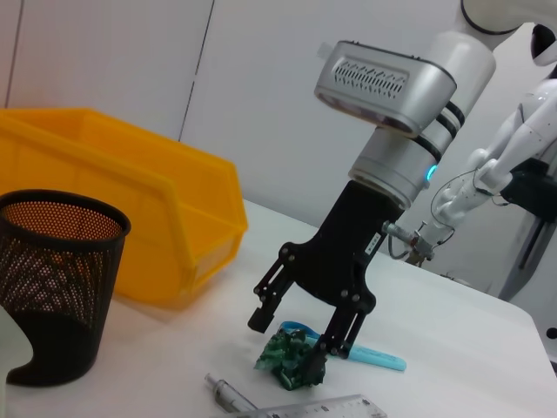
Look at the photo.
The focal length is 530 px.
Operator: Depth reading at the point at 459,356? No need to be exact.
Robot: about 0.55 m
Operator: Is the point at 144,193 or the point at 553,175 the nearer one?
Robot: the point at 144,193
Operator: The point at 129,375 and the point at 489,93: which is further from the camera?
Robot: the point at 489,93
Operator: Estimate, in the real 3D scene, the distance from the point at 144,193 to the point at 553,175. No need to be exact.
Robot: about 1.65 m
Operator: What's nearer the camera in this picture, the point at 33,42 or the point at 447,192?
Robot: the point at 33,42
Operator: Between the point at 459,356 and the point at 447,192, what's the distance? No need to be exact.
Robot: about 1.38 m
